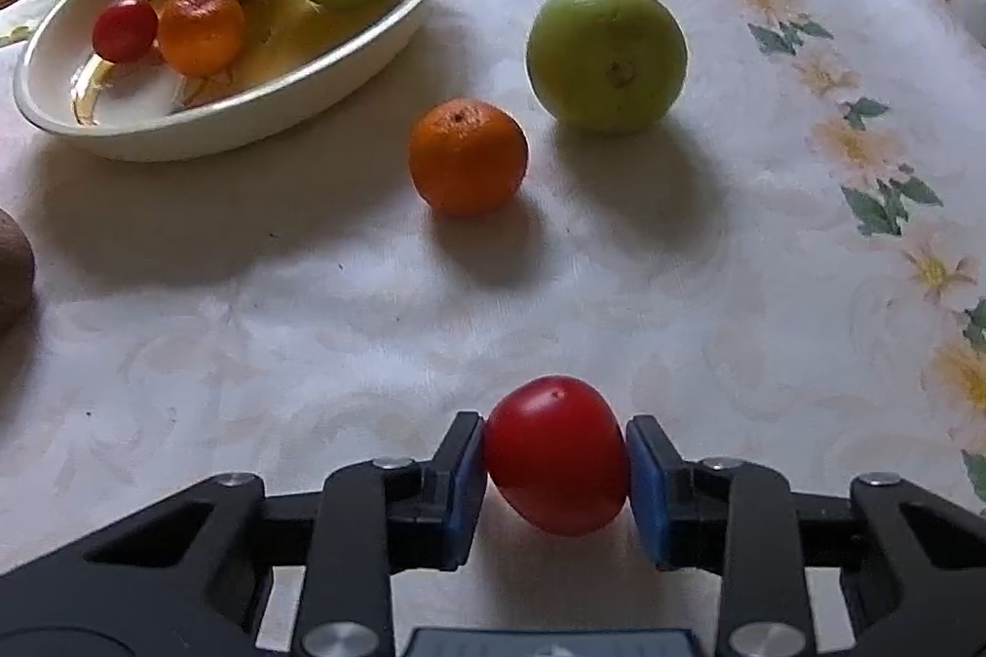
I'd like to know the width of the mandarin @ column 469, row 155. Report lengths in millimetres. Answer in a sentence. The width of the mandarin @ column 469, row 155 is 36 mm.
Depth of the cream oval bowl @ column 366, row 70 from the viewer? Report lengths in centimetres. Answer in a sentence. The cream oval bowl @ column 366, row 70 has a depth from the camera of 24.7 cm.
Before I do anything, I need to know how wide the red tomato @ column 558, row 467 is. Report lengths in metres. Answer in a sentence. A gripper closing on the red tomato @ column 558, row 467 needs an opening of about 0.026 m.
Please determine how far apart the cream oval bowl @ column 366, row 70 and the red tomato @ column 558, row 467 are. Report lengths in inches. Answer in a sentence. A straight line from the cream oval bowl @ column 366, row 70 to the red tomato @ column 558, row 467 would be 6.8 in long.
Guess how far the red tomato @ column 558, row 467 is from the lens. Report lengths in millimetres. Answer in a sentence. The range from the camera to the red tomato @ column 558, row 467 is 127 mm.
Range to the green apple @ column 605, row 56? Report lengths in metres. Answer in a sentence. The green apple @ column 605, row 56 has a depth from the camera of 0.218 m.
